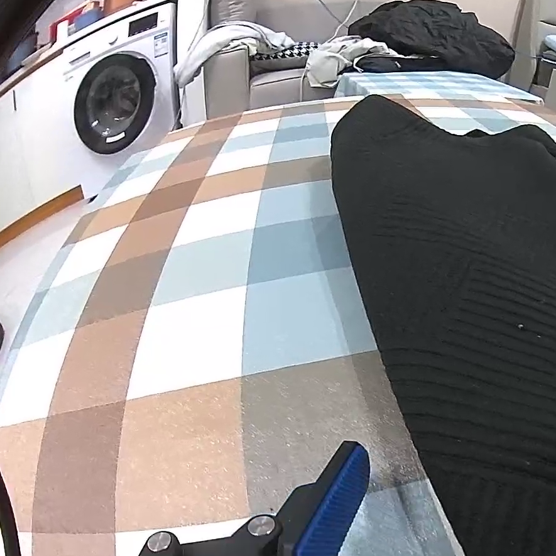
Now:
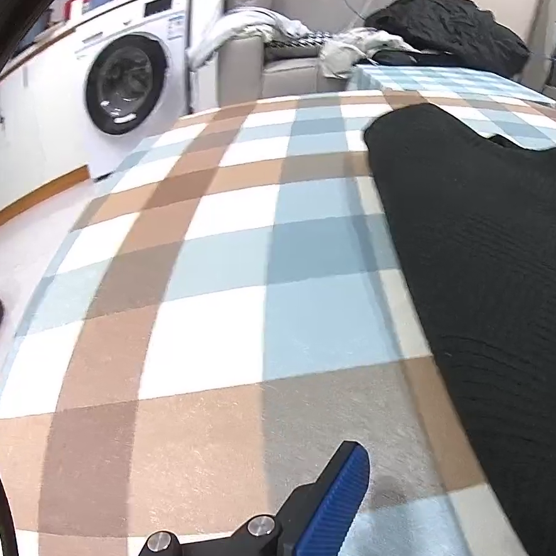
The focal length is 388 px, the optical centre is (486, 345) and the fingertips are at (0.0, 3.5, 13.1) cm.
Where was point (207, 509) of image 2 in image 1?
[189, 502]
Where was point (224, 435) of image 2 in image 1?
[205, 430]
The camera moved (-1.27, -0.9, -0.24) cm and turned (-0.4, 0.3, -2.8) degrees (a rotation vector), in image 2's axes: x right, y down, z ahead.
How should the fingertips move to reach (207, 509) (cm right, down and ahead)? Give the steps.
Match in image 1: (189, 502)
Lens distortion: too large to triangulate
Estimated depth: about 11.4 cm
Right of the camera: about -11.1 cm
Down from the camera: about 6.5 cm
Offset = (right, down, depth) - fingertips = (-11.1, 6.5, 11.4) - (0.0, 3.5, 13.1) = (-11.1, 3.0, -1.7) cm
Between the fingers? no
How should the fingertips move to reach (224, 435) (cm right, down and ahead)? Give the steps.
Match in image 1: (205, 430)
Lens distortion: too large to triangulate
Estimated depth: about 13.7 cm
Right of the camera: about -11.4 cm
Down from the camera: about 3.9 cm
Offset = (right, down, depth) - fingertips = (-11.4, 3.9, 13.7) - (0.0, 3.5, 13.1) = (-11.4, 0.4, 0.6) cm
Between the fingers? no
